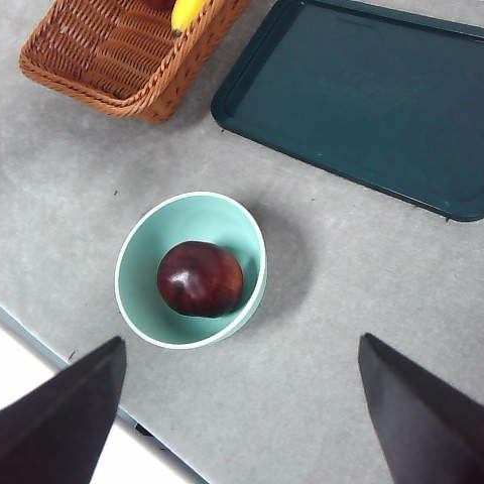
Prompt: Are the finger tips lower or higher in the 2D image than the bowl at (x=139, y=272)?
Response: lower

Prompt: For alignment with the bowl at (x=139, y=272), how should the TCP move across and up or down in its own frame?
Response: 81mm to the left / 81mm down

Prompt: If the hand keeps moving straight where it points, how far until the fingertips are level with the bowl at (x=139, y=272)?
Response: around 222mm

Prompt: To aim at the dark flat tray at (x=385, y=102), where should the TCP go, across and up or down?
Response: 122mm to the right / 42mm up

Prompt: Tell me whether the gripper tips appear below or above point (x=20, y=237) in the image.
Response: below

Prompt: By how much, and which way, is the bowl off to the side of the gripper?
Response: 81mm to the left

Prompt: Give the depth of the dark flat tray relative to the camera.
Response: around 387mm

